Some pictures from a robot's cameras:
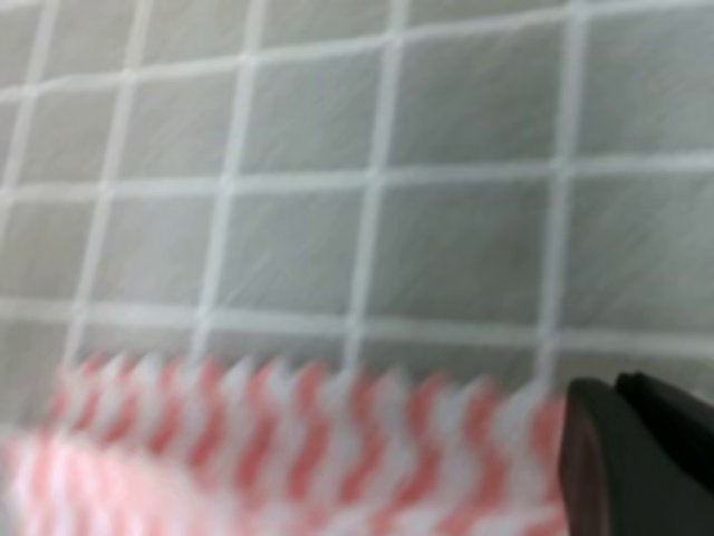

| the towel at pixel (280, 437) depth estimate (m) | 0.172 |
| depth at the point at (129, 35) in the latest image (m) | 0.231 |
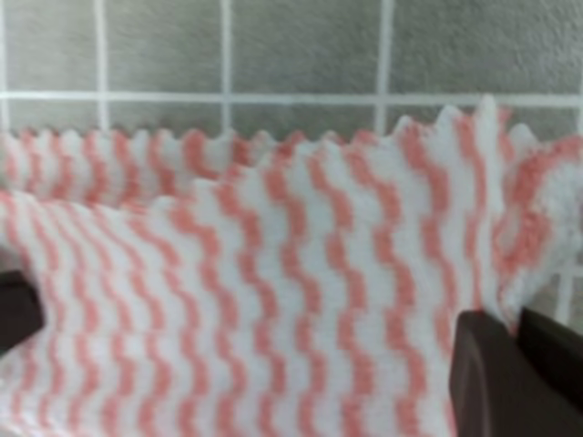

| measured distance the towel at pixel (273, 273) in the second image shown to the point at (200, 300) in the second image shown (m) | 0.026 |
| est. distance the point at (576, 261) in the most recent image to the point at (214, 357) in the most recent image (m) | 0.101 |
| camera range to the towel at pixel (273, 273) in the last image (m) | 0.156 |
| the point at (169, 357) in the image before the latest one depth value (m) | 0.193 |
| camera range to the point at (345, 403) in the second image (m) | 0.151 |
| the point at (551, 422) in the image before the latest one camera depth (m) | 0.146 |
